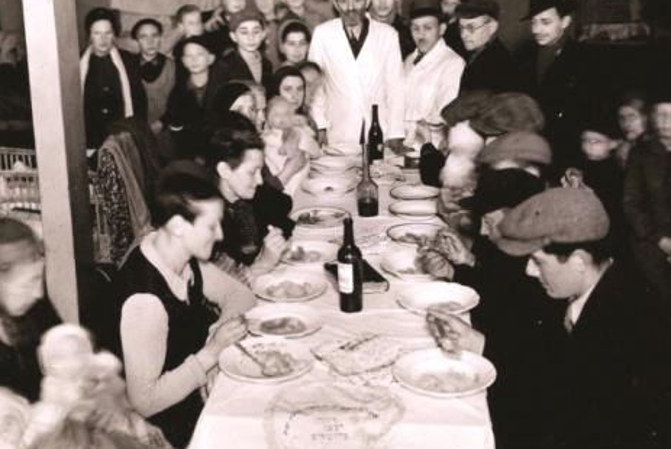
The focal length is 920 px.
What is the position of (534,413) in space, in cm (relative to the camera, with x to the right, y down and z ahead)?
(62, 59, 291)

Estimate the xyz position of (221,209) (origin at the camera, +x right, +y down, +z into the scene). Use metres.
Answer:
(-0.36, -0.05, 2.87)

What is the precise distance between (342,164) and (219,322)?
2309 mm

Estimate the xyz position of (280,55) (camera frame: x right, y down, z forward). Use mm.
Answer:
(-450, -1381, 7508)

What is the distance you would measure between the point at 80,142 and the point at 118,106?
9.36ft

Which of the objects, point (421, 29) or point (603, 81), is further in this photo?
point (421, 29)

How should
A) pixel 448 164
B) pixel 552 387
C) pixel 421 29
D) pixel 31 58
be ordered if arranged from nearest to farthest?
pixel 552 387 < pixel 31 58 < pixel 448 164 < pixel 421 29

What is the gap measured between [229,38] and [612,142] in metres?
3.46

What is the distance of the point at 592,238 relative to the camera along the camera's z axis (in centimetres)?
245

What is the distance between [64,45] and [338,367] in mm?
1647

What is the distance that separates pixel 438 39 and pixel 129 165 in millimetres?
2429

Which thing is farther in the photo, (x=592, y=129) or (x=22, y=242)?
(x=592, y=129)

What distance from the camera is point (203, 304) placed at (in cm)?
321

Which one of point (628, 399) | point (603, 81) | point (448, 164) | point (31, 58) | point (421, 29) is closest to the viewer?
point (628, 399)

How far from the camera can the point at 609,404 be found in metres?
2.33

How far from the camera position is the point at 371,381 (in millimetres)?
2632

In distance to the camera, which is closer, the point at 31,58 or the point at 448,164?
the point at 31,58

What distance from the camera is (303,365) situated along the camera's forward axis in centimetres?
271

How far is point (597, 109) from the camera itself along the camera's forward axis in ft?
15.8

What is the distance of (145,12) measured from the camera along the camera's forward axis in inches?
420

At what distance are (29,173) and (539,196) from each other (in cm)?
303

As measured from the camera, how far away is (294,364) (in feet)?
8.96

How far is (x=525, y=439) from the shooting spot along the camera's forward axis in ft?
9.76
